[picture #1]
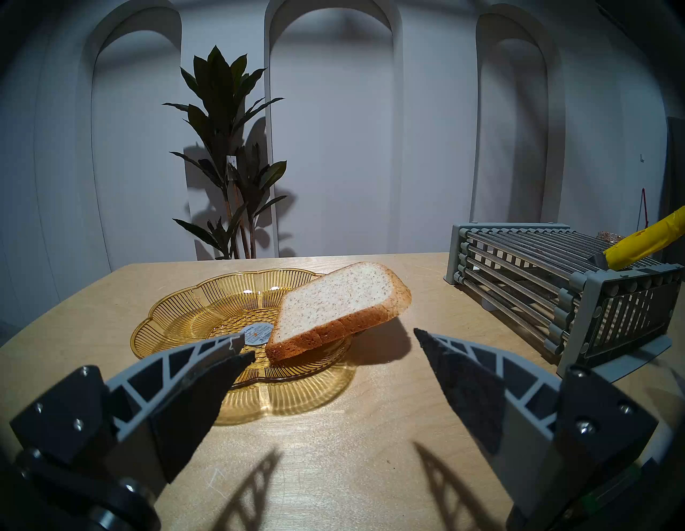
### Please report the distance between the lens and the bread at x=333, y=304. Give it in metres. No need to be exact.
0.24 m

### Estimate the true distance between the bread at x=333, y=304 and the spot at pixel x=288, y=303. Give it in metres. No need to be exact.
0.06 m

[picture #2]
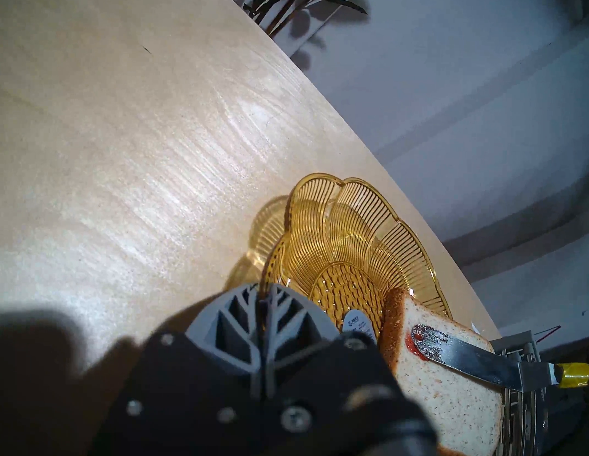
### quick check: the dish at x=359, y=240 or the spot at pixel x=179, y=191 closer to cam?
the spot at pixel x=179, y=191

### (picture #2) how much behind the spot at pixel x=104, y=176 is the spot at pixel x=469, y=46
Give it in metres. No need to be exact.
1.07 m

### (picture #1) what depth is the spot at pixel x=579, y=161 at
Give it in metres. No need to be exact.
1.60 m

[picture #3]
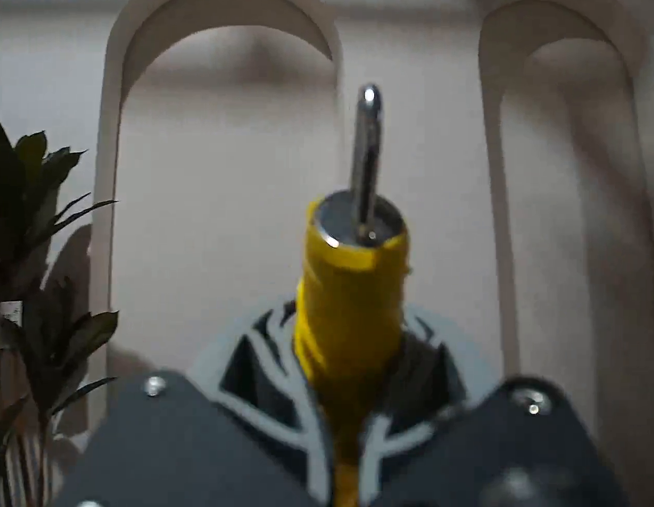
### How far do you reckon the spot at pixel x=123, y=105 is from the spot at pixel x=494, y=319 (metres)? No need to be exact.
1.47 m

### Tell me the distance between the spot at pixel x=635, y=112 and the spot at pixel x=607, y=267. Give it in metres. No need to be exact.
0.67 m

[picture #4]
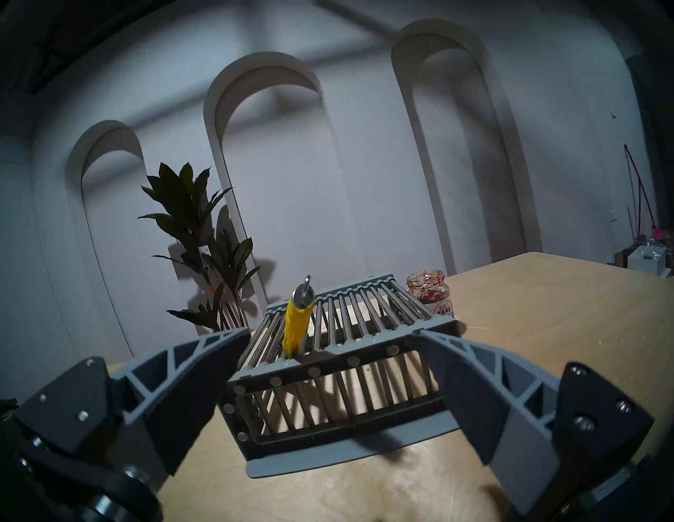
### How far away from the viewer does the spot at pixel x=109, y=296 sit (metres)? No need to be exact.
1.84 m

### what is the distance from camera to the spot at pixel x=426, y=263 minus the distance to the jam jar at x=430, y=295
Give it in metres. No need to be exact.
1.36 m

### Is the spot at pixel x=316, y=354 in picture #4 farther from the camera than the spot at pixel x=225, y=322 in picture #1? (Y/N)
N

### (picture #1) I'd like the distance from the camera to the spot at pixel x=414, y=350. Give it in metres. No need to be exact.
0.23 m

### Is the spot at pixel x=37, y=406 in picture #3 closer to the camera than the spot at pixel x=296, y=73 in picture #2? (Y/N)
N

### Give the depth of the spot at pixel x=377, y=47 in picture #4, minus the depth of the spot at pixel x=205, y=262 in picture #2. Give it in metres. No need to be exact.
1.38 m

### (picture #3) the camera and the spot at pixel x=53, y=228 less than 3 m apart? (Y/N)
Y

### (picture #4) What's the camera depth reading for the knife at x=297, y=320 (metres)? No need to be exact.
0.17 m

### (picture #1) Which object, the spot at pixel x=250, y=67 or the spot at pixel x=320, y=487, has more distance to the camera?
the spot at pixel x=250, y=67

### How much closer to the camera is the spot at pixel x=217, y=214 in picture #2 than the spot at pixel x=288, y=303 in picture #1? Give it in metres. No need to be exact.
0.14 m

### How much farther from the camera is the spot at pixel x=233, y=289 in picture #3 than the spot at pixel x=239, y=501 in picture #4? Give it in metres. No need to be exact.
1.58 m

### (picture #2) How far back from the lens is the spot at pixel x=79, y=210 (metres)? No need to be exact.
0.09 m

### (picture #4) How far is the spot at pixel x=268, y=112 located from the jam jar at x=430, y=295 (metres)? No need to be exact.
1.87 m

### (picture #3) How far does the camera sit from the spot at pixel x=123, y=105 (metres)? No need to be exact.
1.73 m

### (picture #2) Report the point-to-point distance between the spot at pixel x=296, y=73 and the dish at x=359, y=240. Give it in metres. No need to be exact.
0.22 m

